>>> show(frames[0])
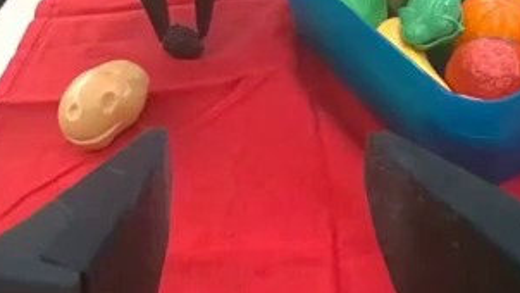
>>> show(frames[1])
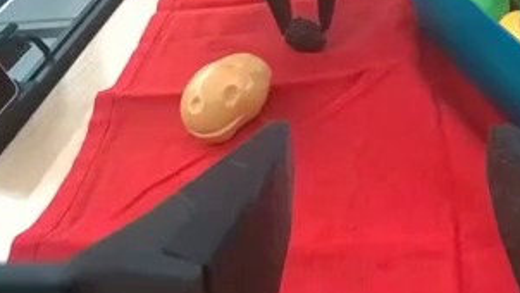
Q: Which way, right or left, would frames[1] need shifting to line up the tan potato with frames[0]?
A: left
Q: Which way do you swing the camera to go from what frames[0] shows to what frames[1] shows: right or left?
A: left
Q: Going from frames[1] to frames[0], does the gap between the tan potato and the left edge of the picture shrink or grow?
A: shrink
